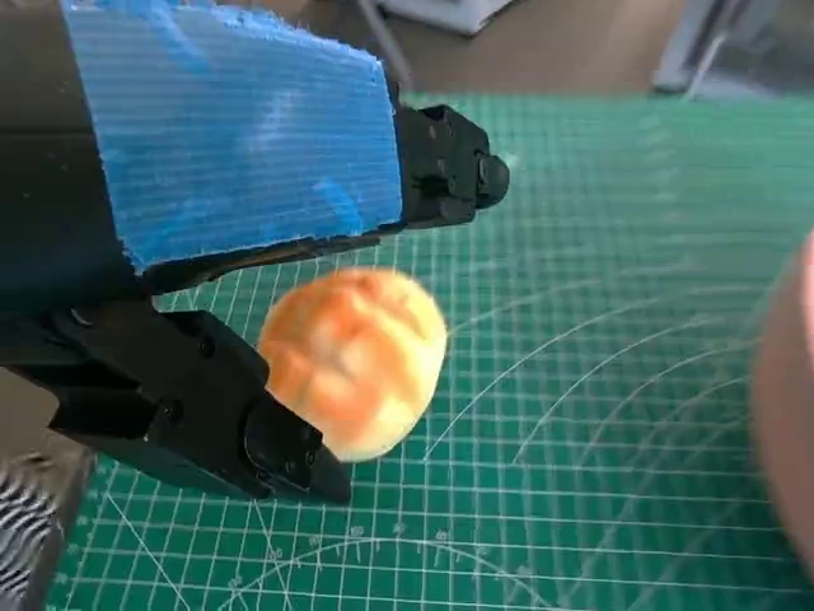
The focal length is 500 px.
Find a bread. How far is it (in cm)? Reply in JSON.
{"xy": [351, 344], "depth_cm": 17.3}
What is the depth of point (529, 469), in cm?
19.4
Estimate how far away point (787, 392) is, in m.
0.138
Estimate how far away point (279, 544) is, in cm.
18.3
